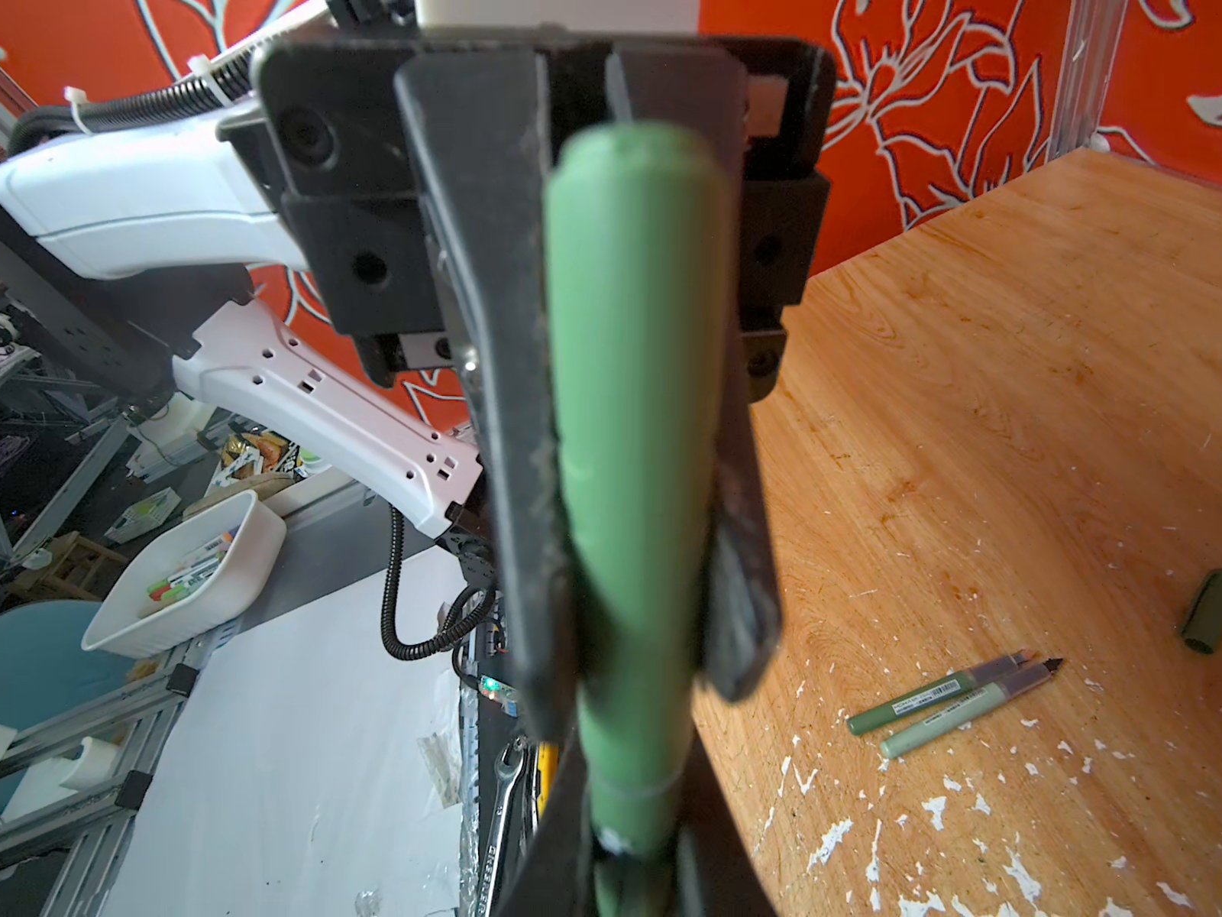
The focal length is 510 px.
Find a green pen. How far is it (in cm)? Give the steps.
Location: (968, 679)
Edge pixels: (850, 730), (1028, 654)
Size in pixels = √((1028 - 850)² + (730 - 654)²) = 194 px
Physical size ≈ 12.1 cm
Distance from the camera = focal length · physical size / size in pixels = 510 · 12.1 / 194 = 31.8 cm
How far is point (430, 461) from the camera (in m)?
0.381
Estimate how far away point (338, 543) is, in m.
0.681
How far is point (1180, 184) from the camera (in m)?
0.537
